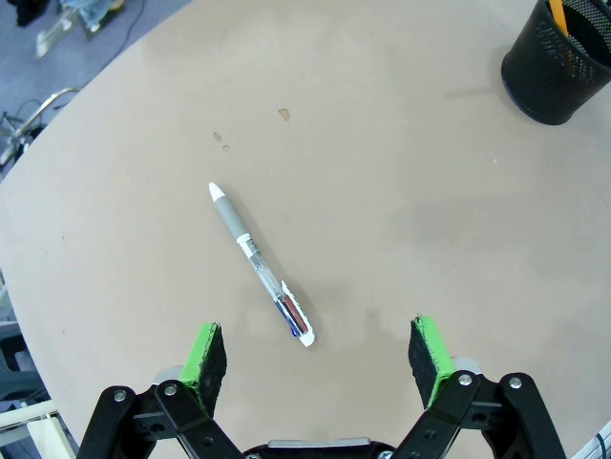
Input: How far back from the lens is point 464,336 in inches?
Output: 8.8 inches
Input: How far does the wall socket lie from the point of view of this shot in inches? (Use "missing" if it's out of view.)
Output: missing
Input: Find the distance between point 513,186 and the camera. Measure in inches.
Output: 9.1 inches
